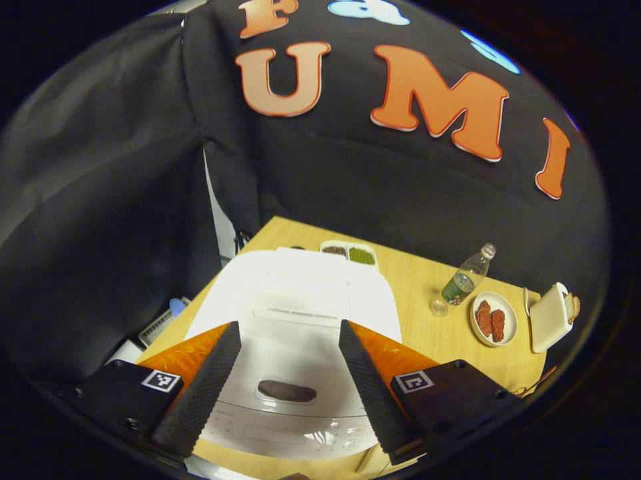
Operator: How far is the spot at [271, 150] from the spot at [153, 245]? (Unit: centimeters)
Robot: Close to 62.7 centimetres.
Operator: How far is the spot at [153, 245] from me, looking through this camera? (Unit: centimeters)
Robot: Maybe 66.7 centimetres.
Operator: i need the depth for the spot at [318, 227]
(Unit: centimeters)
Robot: The spot at [318, 227] sits about 77.8 centimetres away.
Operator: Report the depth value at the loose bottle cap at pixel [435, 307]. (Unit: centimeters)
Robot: Depth: 43.5 centimetres.
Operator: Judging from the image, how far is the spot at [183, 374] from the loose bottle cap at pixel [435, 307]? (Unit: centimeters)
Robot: Roughly 51.5 centimetres in a straight line.
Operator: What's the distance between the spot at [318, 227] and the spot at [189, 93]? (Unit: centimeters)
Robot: That's roughly 81.8 centimetres.
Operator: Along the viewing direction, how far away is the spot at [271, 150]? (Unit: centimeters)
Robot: The depth is 65.7 centimetres.
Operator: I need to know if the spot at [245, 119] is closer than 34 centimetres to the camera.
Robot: nope
